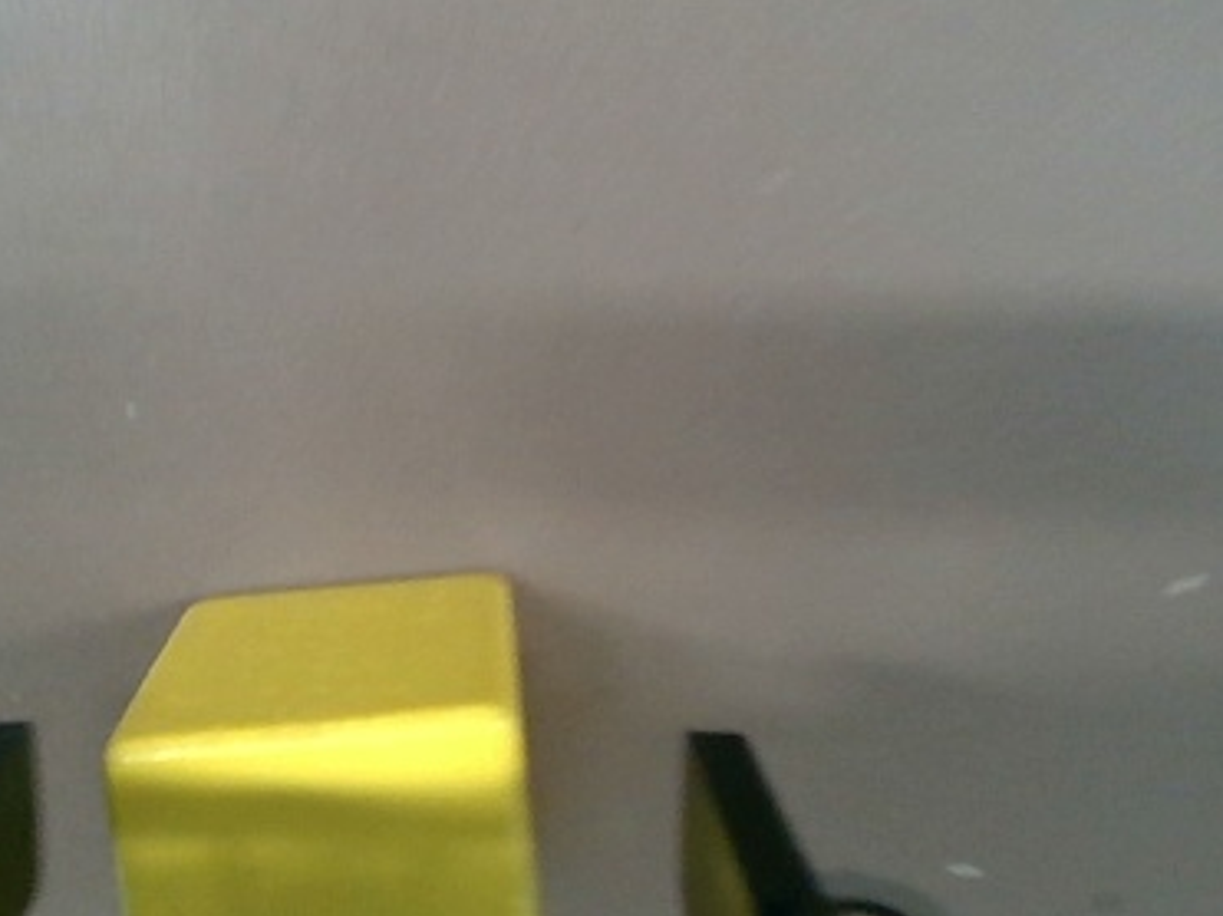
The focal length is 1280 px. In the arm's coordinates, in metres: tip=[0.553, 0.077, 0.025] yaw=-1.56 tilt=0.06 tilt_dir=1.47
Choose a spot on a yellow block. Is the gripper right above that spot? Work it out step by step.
Yellow block: at (318, 752)
Where the gripper would land: (369, 779)
Offset right in the picture ≈ -0.003 m
Offset up in the picture ≈ 0.013 m
Picture right, in the arm's axes = (cos(yaw), sin(yaw)) = (cos(-1.56), sin(-1.56)) = (0.011, -1.000)
Picture up, in the arm's axes = (-sin(yaw), cos(yaw)) = (1.000, 0.011)
Move = offset right · picture right + offset up · picture up = -0.003 · (0.011, -1.000) + 0.013 · (1.000, 0.011) = (0.013, 0.003) m
Target = tip + move = (0.553, 0.077) + (0.013, 0.003) = (0.566, 0.080) m
Length of the move = √(0.013² + 0.003²) = 0.013 m
Lined up (within 0.02 m)? 0.013 < 0.02, so yes
